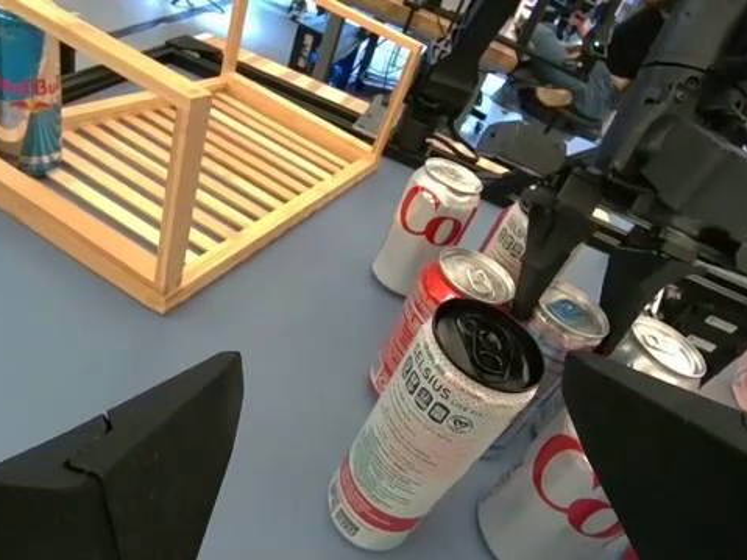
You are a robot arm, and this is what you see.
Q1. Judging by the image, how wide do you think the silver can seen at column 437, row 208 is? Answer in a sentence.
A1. The physical width of the silver can seen at column 437, row 208 comes out to 59 millimetres.

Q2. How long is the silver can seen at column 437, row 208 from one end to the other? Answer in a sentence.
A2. The true length of the silver can seen at column 437, row 208, not its pixel size, is 126 millimetres.

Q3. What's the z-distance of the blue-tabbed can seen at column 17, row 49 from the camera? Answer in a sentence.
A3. The camera sees the blue-tabbed can seen at column 17, row 49 at a depth of 346 millimetres.

